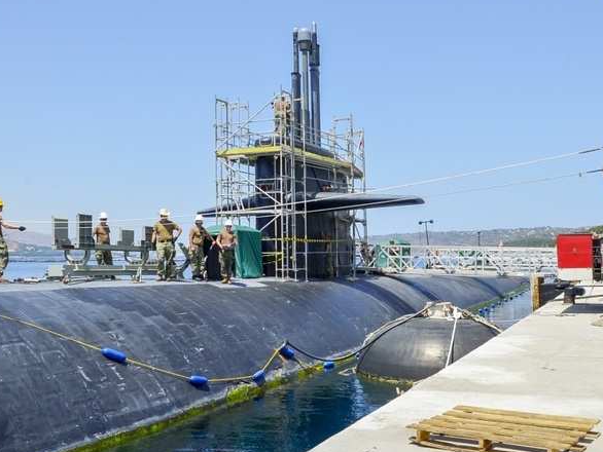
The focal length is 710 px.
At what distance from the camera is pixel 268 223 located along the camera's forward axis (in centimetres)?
2552

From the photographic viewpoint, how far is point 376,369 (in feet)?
55.3

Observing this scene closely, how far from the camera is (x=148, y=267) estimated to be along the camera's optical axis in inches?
798

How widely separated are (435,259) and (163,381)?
3577 centimetres

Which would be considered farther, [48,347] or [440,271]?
[440,271]

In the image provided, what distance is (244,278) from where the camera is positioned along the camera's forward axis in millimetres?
23616

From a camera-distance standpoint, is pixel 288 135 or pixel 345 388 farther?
pixel 288 135

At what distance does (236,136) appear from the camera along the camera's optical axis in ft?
87.3

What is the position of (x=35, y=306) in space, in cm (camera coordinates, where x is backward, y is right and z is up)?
(-1291, -482, -146)

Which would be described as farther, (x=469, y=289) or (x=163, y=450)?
(x=469, y=289)

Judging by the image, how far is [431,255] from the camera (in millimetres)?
47620

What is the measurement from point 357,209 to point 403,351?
1043 centimetres

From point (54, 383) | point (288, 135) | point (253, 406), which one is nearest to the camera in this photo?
point (54, 383)

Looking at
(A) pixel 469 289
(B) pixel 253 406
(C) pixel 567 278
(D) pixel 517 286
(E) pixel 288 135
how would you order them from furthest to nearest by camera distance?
(D) pixel 517 286 → (A) pixel 469 289 → (E) pixel 288 135 → (C) pixel 567 278 → (B) pixel 253 406

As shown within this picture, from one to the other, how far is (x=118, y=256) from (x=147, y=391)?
903 centimetres

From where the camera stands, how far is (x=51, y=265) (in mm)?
18091

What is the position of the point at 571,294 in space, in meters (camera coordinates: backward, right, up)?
(-19.70, 7.57, -1.92)

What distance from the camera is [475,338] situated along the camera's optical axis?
54.7 feet

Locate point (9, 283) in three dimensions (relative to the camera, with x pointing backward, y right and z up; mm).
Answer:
(-16087, -6587, -1290)

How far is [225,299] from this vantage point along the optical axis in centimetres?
1808

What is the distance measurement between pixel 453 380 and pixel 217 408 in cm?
535

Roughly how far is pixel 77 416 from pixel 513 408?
6.30 m

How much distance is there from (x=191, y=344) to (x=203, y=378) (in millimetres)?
1203
